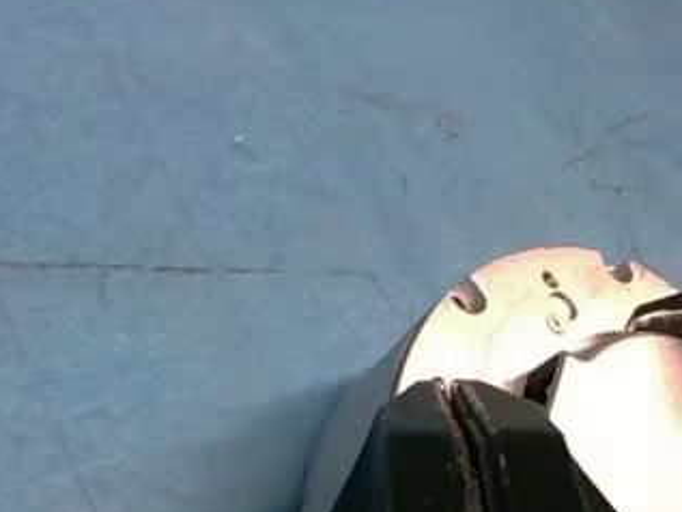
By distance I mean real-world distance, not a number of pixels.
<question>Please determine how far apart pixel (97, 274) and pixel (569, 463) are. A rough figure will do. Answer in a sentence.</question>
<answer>Measured in 3D, the distance from pixel (97, 274) to pixel (569, 463) is 9 cm.</answer>
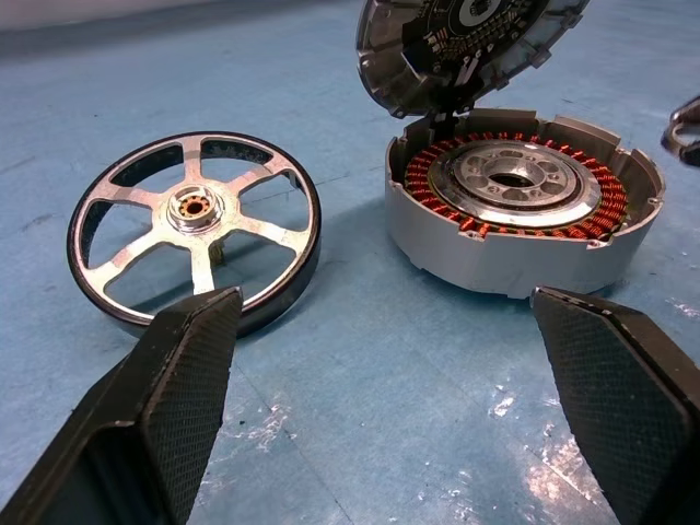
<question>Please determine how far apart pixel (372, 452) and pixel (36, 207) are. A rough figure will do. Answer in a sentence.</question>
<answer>Measured in 3D, the distance from pixel (372, 452) to pixel (36, 207) is 20 cm.</answer>
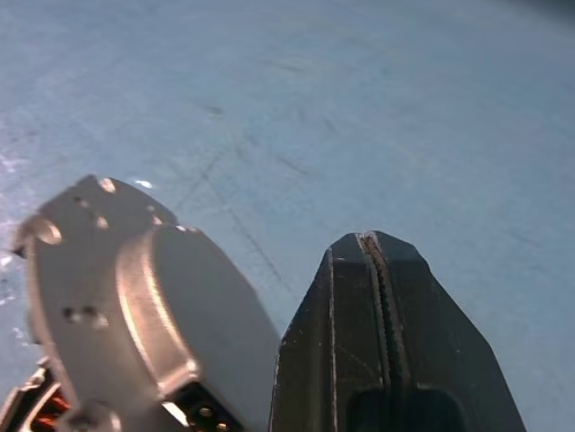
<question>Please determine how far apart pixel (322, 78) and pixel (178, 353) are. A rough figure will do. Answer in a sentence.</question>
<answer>Measured in 3D, the distance from pixel (322, 78) to pixel (178, 353) is 26 cm.</answer>
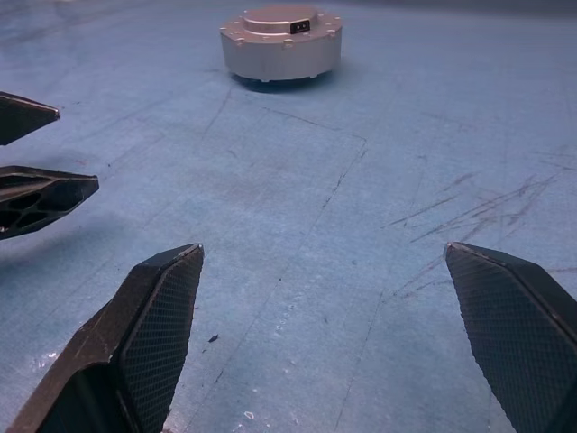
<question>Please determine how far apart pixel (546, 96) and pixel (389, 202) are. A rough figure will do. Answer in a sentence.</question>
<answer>Measured in 3D, the distance from pixel (546, 96) to pixel (389, 202) is 17 cm.</answer>
